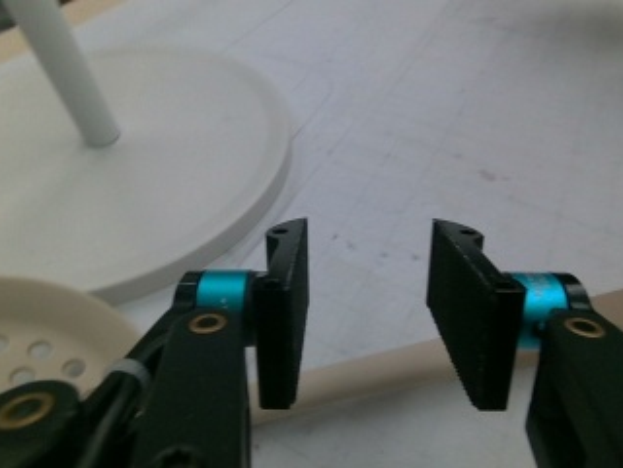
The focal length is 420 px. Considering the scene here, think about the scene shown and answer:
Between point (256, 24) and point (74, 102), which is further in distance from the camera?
point (256, 24)

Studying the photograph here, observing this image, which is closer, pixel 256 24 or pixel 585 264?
pixel 585 264

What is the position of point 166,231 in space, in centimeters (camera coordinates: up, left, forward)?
(0.1, 6.6, 19.5)

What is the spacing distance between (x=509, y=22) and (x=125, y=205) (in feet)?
1.108

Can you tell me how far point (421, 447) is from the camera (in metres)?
0.144

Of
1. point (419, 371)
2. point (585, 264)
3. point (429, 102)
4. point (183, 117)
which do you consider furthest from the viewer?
point (429, 102)

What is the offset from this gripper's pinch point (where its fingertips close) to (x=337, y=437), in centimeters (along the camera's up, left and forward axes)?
(-6.4, 0.5, 3.4)

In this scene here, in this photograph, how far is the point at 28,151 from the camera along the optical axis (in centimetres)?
23.0

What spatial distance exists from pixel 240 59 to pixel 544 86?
218 millimetres

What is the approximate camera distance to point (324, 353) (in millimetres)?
167

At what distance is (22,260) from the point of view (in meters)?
0.185

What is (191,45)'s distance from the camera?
1.067 ft

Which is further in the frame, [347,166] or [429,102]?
[429,102]

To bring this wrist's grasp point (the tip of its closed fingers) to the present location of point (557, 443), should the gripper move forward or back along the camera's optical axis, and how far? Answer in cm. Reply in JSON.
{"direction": "back", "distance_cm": 4.8}

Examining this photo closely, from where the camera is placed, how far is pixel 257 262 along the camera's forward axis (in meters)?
0.196

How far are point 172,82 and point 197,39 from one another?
7.9cm

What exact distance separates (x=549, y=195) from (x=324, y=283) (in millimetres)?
133

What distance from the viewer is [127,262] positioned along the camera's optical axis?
0.604ft

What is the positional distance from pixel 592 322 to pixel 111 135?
238 mm

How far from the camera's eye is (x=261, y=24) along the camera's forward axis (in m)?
0.350

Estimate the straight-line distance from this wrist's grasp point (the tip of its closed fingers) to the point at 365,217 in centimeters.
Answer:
10.2

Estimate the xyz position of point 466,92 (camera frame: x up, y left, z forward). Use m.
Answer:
(0.096, -0.106, 0.283)

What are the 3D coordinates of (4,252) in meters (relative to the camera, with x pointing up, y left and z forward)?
(-0.008, 0.133, 0.187)

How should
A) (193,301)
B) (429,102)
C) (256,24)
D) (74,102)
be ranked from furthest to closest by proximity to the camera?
(256,24) > (429,102) > (74,102) > (193,301)

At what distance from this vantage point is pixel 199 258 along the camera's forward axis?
19.2 cm

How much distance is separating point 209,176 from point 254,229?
1.46 inches

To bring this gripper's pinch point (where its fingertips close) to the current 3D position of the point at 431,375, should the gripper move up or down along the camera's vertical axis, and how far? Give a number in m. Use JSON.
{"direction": "down", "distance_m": 0.045}
